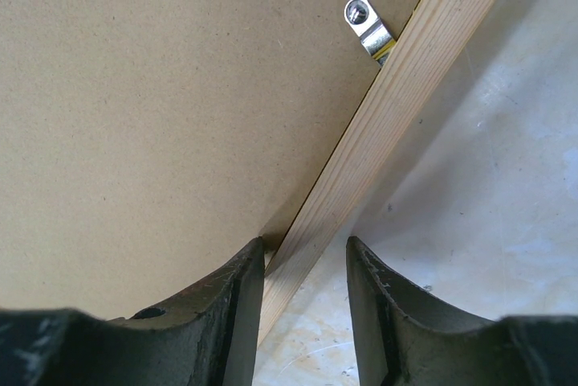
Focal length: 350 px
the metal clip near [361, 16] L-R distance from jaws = right: 1.7 cm
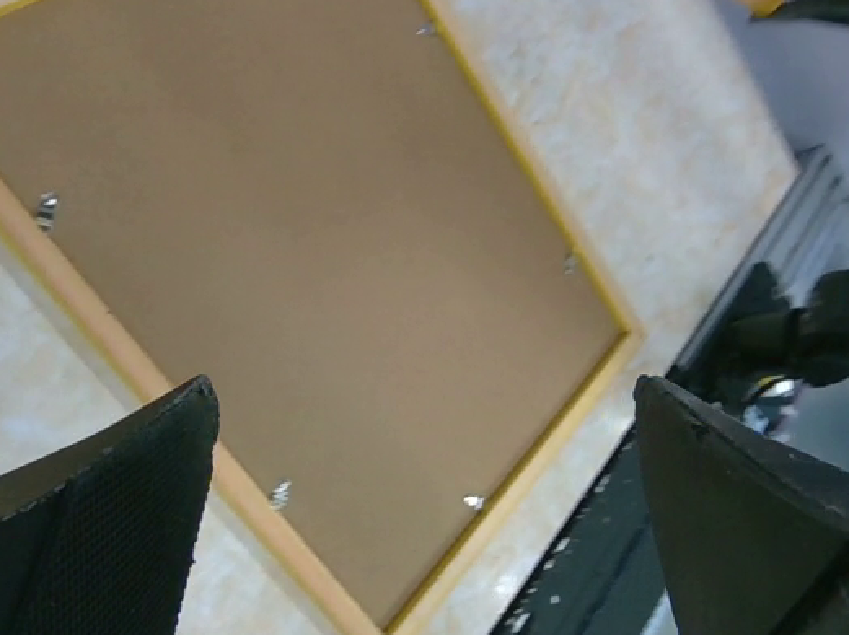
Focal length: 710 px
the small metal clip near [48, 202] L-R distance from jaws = left: 19.8 cm
